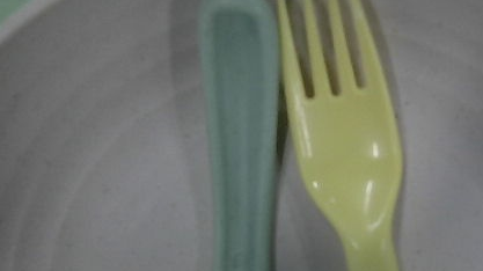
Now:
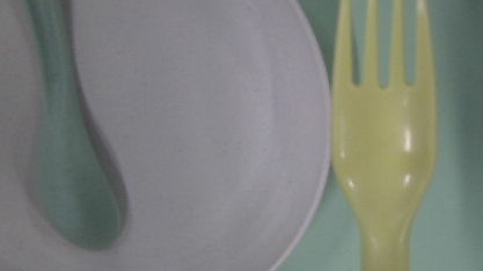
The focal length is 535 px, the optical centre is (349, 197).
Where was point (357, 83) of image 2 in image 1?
moved
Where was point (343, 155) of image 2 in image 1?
moved
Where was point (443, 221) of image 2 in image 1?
out of view
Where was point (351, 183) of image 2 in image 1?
moved
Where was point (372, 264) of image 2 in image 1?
moved
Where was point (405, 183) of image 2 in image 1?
moved
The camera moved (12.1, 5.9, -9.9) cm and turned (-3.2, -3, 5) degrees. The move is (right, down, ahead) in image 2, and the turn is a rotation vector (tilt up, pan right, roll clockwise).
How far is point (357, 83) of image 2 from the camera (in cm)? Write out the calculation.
In image 1: it moved, so can't triangulate
Depth ≈ 17.0 cm
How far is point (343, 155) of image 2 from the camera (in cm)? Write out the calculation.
In image 1: it moved, so can't triangulate
Depth ≈ 16.5 cm
